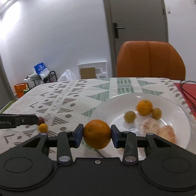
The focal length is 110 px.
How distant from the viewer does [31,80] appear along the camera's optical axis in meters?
1.940

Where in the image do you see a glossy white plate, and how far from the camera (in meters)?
(174, 104), 0.217 meters

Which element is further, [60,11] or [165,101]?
[60,11]

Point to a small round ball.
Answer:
(43, 128)

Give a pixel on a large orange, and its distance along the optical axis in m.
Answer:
[97, 134], 0.116 m

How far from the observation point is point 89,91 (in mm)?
403

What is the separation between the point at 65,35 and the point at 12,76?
1.734 metres

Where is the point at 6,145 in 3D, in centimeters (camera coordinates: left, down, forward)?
(24.9, 12.9, 21.0)

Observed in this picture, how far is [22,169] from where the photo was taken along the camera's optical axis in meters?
0.039

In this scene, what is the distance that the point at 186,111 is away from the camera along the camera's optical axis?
0.704ft

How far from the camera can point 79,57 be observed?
1.670 meters

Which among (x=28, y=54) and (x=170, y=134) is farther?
(x=28, y=54)

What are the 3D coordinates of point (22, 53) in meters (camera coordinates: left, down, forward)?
(1.527, -0.908, 1.769)

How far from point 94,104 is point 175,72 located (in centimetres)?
60.3

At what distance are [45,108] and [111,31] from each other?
146.7cm

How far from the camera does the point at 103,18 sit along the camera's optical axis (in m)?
1.297

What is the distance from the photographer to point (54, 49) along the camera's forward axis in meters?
1.664

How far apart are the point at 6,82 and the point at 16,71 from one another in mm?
355

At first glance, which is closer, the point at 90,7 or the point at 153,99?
the point at 153,99

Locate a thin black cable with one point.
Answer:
(190,96)

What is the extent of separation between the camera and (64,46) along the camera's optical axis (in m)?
1.613

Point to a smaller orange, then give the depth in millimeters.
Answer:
[144,107], 239 millimeters
